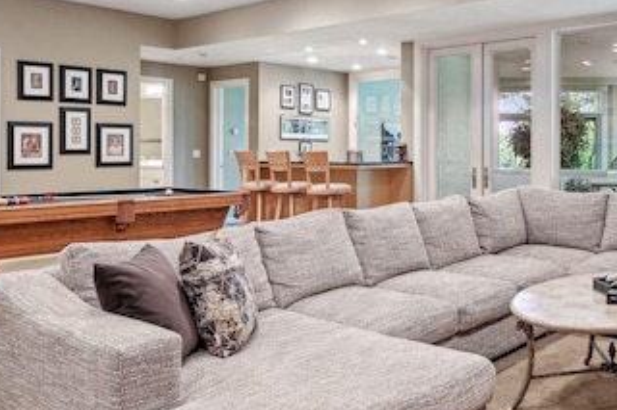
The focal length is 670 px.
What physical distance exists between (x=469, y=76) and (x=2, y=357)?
19.0ft

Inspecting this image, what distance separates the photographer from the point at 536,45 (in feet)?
21.1

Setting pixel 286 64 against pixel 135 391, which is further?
pixel 286 64

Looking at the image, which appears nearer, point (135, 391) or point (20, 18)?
point (135, 391)

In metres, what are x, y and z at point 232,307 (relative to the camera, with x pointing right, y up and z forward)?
(-0.26, -0.36, 2.51)

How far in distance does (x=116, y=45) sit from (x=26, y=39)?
103 centimetres

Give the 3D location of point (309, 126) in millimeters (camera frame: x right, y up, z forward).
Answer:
(41, 1305, 11032)

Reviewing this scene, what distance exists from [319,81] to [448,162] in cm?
424

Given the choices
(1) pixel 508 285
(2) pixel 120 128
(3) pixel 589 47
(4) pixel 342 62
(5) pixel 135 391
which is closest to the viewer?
(5) pixel 135 391

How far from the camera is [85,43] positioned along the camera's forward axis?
7762 millimetres

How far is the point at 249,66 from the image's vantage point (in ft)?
33.4

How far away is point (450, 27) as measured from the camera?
21.7 ft

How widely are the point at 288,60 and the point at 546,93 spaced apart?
4.61 metres

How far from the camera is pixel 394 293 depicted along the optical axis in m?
3.30

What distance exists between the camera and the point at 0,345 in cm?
246

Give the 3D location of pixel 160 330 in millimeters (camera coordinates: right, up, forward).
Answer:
(-434, -374, 2147)

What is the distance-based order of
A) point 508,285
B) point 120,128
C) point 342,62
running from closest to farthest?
point 508,285, point 120,128, point 342,62

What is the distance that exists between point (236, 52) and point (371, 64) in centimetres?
251

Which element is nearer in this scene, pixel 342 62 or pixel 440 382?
pixel 440 382

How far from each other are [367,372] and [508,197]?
304 cm

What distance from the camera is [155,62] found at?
33.1ft

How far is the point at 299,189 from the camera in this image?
7.78m

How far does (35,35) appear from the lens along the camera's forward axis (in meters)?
7.36
